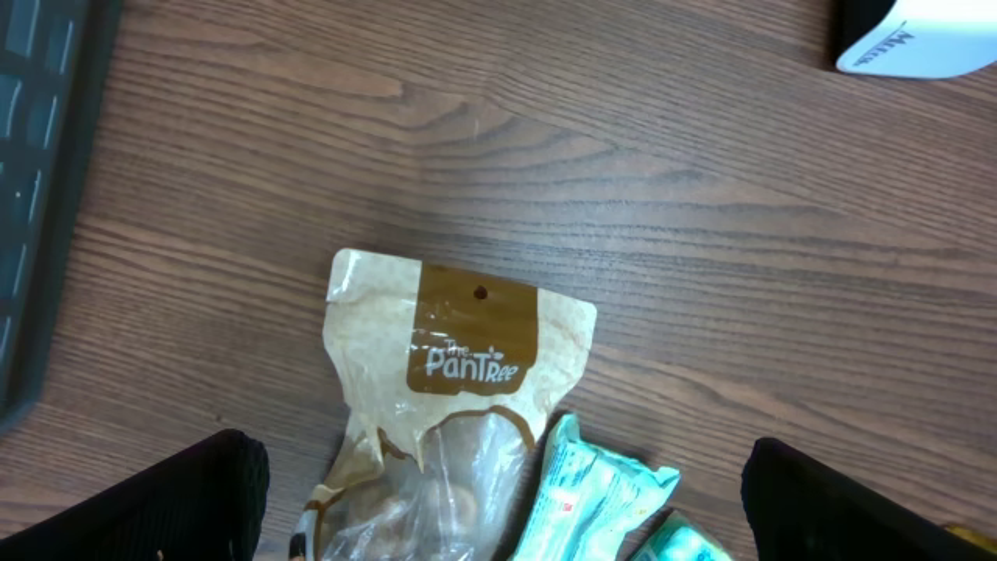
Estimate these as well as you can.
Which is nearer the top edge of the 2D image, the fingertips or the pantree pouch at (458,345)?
The pantree pouch at (458,345)
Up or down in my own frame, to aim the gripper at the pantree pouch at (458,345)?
Down
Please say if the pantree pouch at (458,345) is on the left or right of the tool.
Left
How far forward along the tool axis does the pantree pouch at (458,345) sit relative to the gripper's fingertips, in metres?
Roughly 0.143 m
